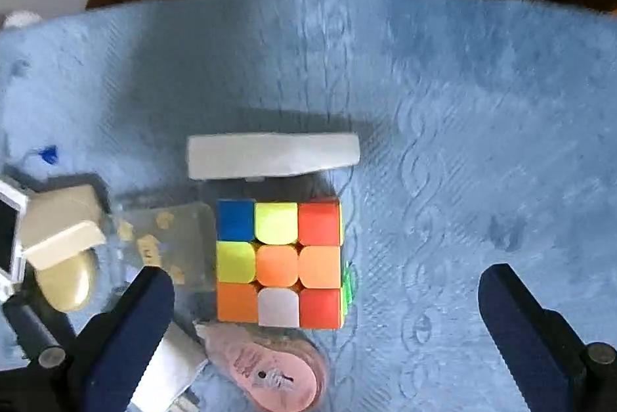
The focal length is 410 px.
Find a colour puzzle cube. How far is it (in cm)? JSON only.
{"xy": [281, 261], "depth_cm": 16.0}
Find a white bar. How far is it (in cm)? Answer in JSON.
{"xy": [271, 152], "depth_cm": 17.9}
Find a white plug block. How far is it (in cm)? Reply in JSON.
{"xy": [169, 376], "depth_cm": 18.0}
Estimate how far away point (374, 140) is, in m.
0.22
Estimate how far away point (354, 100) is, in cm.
22.0
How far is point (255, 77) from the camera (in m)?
0.23
